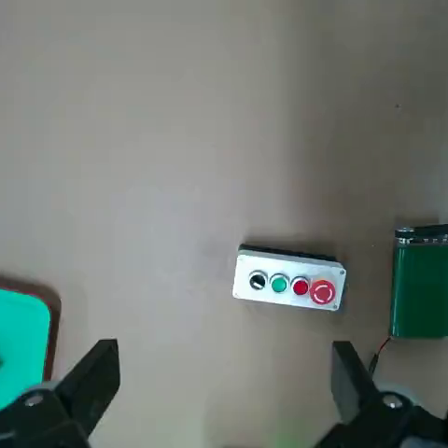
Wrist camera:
The distance from the fingertips to the green button at <279, 284> is forty centimetres.
From the lens, the red button at <323, 293> is about fifty-four centimetres away.
The arm's lateral step to align the jaws with the red button at <323, 293> is twelve centimetres right.
